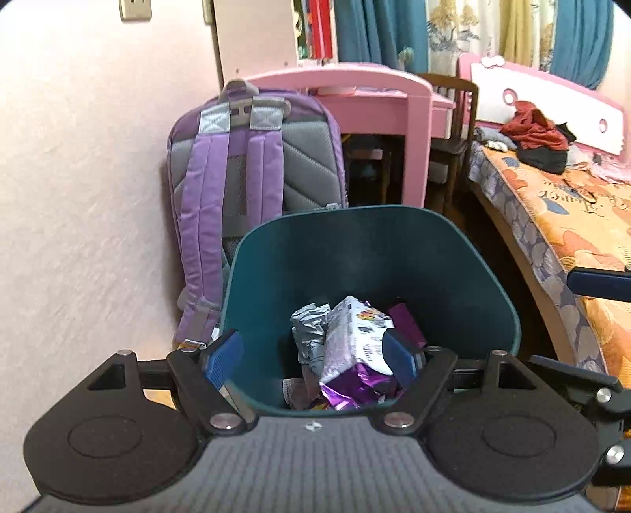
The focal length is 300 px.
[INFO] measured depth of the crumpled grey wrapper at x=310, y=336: 34.6 centimetres
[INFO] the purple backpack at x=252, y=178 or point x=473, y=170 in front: the purple backpack at x=252, y=178
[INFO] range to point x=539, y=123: 108.1 centimetres
